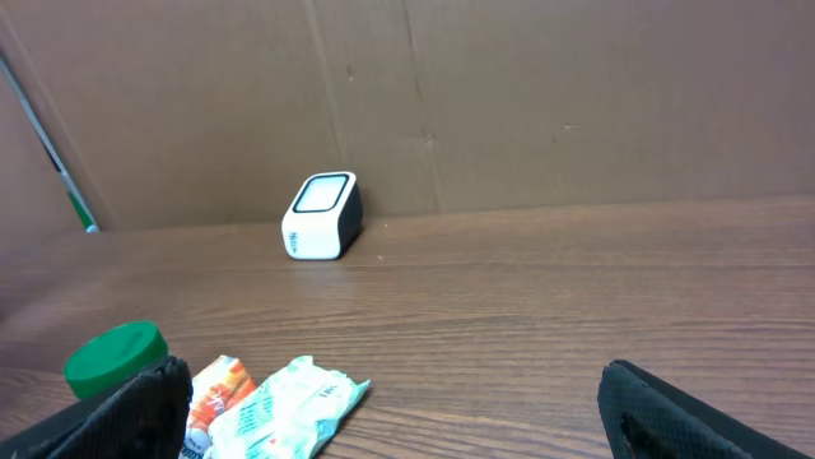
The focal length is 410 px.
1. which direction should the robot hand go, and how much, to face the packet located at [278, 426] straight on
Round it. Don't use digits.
Left: nine centimetres, then down: eighteen centimetres.
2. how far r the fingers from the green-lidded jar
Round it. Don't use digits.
Thirty-one centimetres.
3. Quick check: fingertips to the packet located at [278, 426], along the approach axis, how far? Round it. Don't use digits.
Fourteen centimetres.
